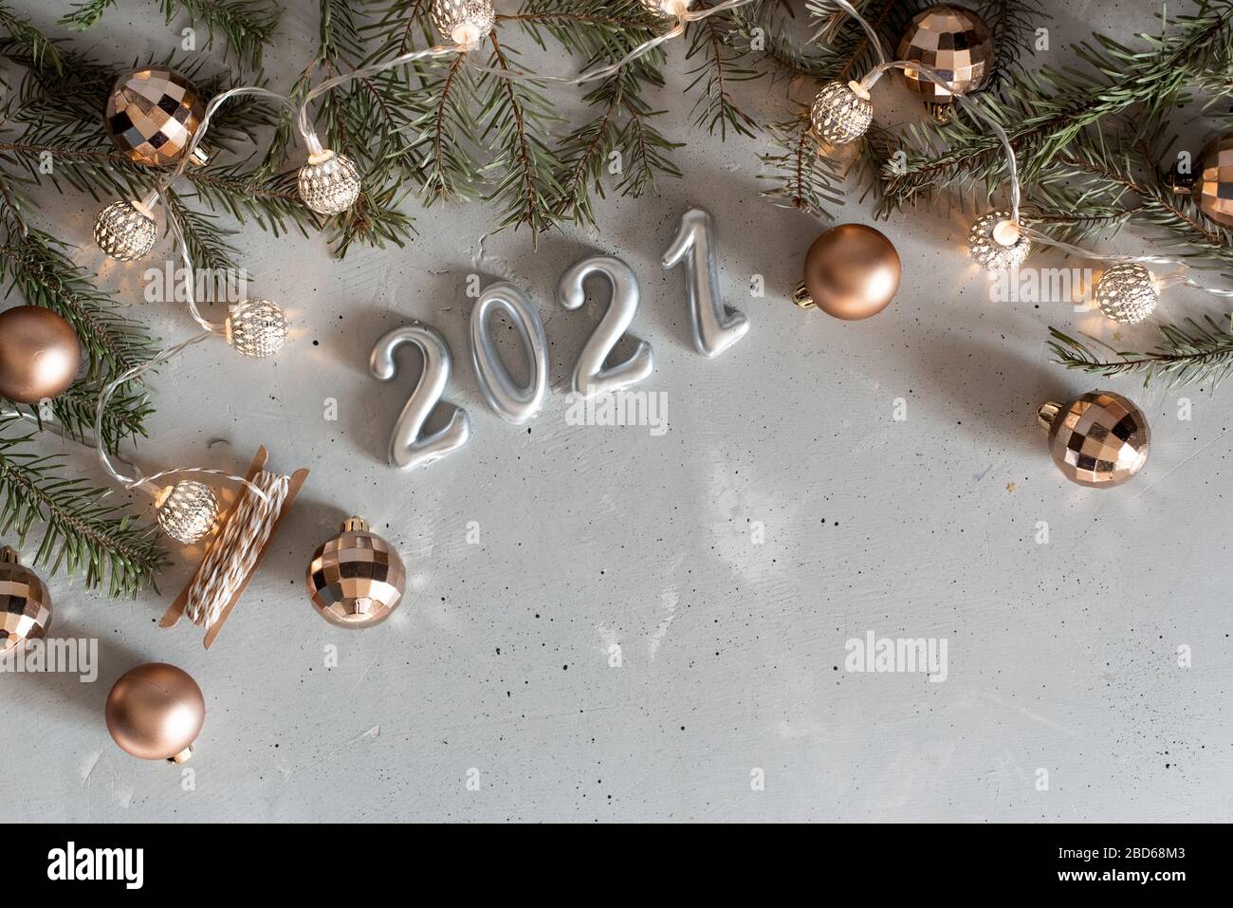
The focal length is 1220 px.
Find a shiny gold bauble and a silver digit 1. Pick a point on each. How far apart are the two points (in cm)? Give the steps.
Shiny gold bauble: at (356, 578), depth ≈ 69.7 cm
Silver digit 1: at (704, 286), depth ≈ 72.2 cm
Difference across the image ≈ 26.4 cm
Depth difference = 72.2 - 69.7 = 2.5 cm
Total distance = √(difference across the image² + depth difference²) = √(26.4² + 2.5²) = 26.5 cm
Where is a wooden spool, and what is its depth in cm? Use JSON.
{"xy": [217, 535], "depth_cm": 72.8}
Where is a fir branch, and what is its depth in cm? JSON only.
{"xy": [519, 148], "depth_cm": 69.5}
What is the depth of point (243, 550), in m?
0.709
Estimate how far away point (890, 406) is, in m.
0.742
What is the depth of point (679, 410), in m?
0.741
